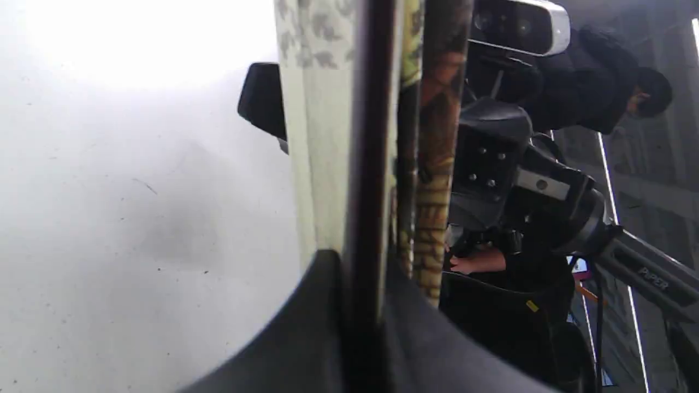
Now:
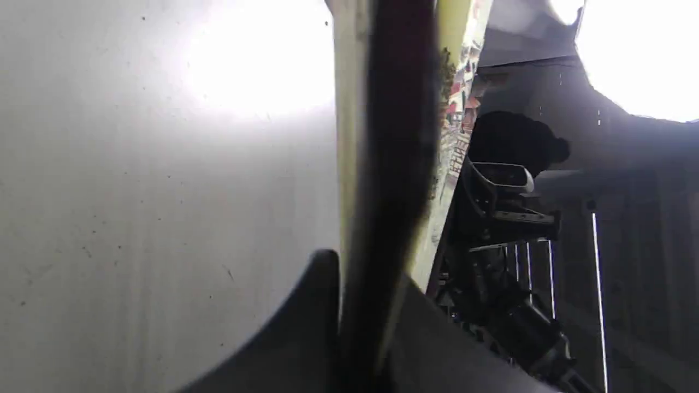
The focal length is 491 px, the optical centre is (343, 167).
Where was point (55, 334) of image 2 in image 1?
out of view
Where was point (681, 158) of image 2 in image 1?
out of view
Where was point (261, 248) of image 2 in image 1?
[188, 152]
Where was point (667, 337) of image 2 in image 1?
[672, 170]
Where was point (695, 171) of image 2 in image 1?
out of view
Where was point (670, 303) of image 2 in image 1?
[672, 138]
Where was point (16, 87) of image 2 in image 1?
out of view
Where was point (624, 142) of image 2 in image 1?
out of view
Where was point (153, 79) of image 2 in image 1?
out of view
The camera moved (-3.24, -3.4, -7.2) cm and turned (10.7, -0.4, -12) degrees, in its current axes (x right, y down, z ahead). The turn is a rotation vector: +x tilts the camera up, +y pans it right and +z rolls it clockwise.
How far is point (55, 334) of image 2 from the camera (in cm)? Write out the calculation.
Match in image 1: out of view, so can't triangulate
Depth by eye: about 18.5 cm
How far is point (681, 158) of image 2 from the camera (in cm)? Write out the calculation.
Match in image 1: out of view, so can't triangulate
Depth by eye: about 407.2 cm
